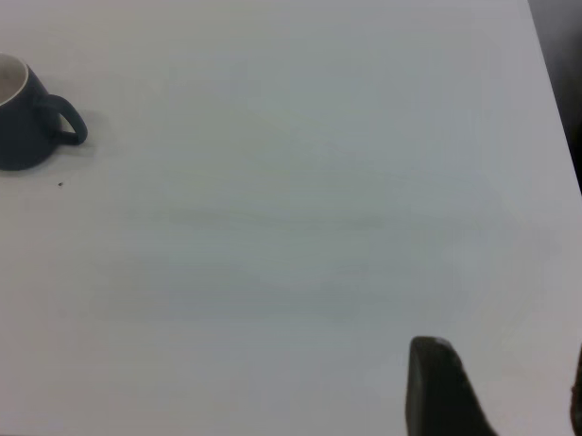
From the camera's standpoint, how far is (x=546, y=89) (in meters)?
0.64

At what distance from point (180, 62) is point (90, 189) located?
0.625 feet

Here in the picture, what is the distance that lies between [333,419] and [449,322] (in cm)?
13.0

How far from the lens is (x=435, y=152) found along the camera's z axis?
23.27 inches

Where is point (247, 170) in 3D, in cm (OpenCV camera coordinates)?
(-4.4, -4.8, 58.0)

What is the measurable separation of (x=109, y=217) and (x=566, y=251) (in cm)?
42.6

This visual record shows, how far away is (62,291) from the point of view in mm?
510

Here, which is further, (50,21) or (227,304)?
(50,21)

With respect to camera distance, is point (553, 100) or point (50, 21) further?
point (50, 21)

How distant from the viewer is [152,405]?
45.8 cm

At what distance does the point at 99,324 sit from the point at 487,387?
1.068 ft

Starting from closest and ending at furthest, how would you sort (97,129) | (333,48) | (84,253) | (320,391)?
(320,391) → (84,253) → (97,129) → (333,48)

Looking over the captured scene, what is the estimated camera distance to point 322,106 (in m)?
0.63

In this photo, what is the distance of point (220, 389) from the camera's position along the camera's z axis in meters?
0.46

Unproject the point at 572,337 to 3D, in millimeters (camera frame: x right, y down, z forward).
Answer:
(234, 100, 486)

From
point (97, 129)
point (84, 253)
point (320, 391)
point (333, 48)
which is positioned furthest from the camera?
point (333, 48)

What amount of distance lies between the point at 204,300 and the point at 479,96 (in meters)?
0.37

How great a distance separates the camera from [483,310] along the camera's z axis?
499 mm

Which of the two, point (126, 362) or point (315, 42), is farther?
point (315, 42)

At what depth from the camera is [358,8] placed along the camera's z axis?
709mm

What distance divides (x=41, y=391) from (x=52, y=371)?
1.7 cm

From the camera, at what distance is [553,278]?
1.690ft

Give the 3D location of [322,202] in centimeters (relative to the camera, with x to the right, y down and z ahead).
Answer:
(3.1, -1.5, 55.9)
